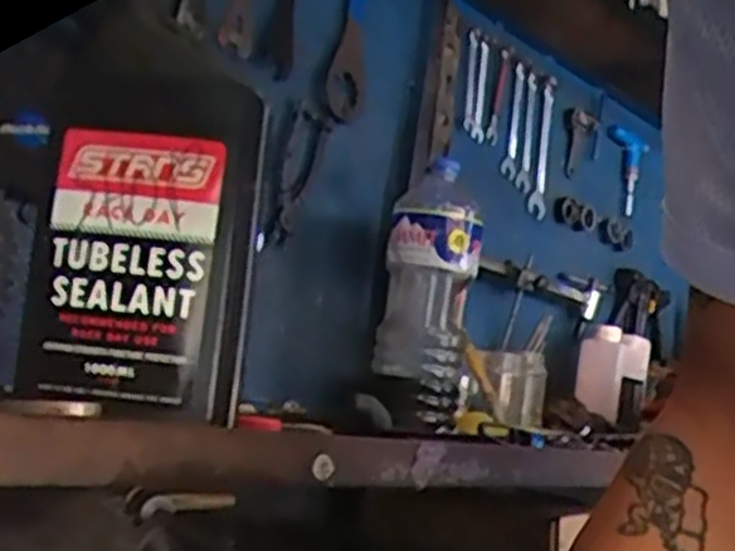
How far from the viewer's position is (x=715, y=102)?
34.8cm

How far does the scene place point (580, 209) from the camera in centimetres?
141.9

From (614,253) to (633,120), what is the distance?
9.38 inches

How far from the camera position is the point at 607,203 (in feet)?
4.88

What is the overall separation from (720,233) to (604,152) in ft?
3.75

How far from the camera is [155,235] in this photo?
45.2cm

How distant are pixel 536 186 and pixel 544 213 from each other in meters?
0.04

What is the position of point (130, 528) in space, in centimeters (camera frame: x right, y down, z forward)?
(-12.0, 12.8, 46.3)

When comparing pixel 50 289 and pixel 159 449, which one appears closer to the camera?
pixel 159 449

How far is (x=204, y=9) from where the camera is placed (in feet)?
2.93

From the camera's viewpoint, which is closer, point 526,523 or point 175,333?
point 175,333

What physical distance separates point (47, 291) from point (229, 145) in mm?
112

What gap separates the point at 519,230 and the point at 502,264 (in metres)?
0.07

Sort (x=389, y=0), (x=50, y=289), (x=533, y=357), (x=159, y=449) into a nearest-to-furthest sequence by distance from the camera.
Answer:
(x=159, y=449), (x=50, y=289), (x=389, y=0), (x=533, y=357)

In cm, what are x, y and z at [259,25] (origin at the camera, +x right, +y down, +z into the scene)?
(-11.1, -25.8, 93.9)

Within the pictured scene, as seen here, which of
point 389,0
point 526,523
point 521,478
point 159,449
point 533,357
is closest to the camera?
point 159,449

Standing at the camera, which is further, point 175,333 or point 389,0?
point 389,0

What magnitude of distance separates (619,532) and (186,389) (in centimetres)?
21.4

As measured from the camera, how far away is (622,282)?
1507mm

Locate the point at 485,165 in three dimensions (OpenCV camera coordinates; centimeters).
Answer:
(16.0, -15.0, 122.2)

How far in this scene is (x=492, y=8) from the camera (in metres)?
1.25

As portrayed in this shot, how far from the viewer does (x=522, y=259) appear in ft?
4.20

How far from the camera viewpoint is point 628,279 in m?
1.52
